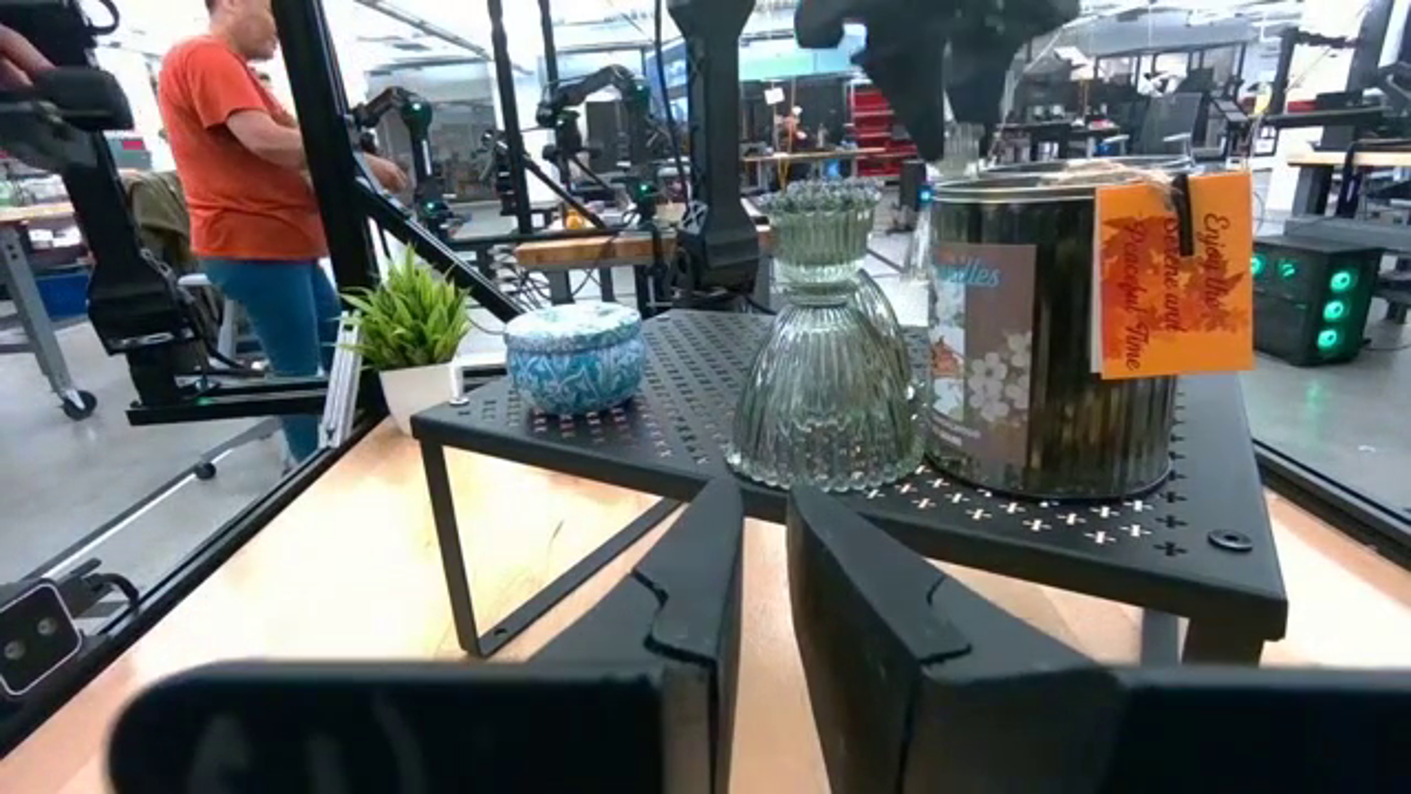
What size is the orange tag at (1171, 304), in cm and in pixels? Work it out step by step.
Actual span ≈ 4.5 cm
Edge pixels: (1170, 198), (1173, 374)
Span in pixels = sqrt((1173 - 1170)^2 + (374 - 198)^2) = 176 px
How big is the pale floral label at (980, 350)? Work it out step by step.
Actual span ≈ 6.5 cm
Edge pixels: (977, 458), (984, 246)
Span in pixels = sqrt((984 - 977)^2 + (458 - 246)^2) = 212 px
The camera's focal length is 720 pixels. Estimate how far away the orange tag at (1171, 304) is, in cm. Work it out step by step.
Depth = focal length * actual span / span in pixels = 720 * 4.5 / 176 = 18.4 cm
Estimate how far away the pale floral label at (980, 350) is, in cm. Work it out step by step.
Depth = focal length * actual span / span in pixels = 720 * 6.5 / 212 = 22.1 cm
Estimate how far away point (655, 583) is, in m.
0.072
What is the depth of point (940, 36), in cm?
42.2
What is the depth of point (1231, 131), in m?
3.342
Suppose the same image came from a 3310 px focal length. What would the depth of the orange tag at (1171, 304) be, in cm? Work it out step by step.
Depth = focal length * actual span / span in pixels = 3310 * 4.5 / 176 = 84.6 cm
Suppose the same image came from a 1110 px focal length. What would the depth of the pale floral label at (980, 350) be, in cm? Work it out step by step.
Depth = focal length * actual span / span in pixels = 1110 * 6.5 / 212 = 34.0 cm
